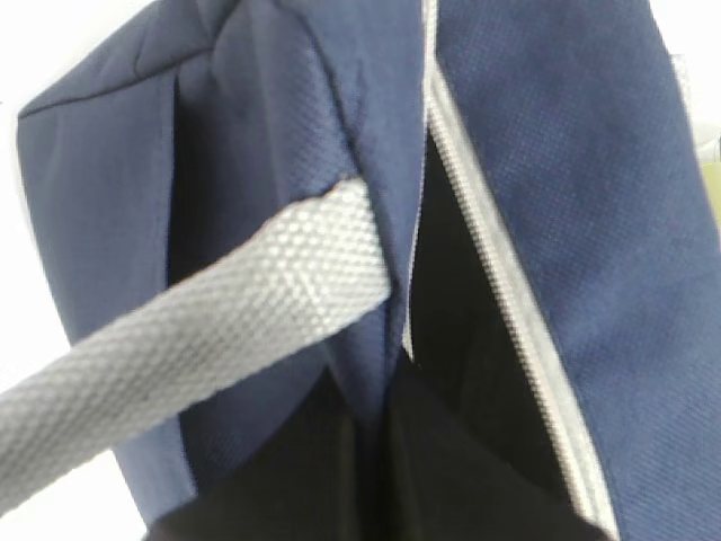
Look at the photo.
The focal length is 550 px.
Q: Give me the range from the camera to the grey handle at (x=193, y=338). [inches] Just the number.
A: 3.3
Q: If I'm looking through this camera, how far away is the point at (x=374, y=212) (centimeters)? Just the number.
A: 9.0
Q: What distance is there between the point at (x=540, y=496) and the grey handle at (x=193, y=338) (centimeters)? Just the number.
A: 5.2
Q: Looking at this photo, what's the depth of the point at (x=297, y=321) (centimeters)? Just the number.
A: 8.6
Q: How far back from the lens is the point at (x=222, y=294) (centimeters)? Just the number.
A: 8.4
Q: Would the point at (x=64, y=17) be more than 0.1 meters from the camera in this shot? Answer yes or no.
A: Yes
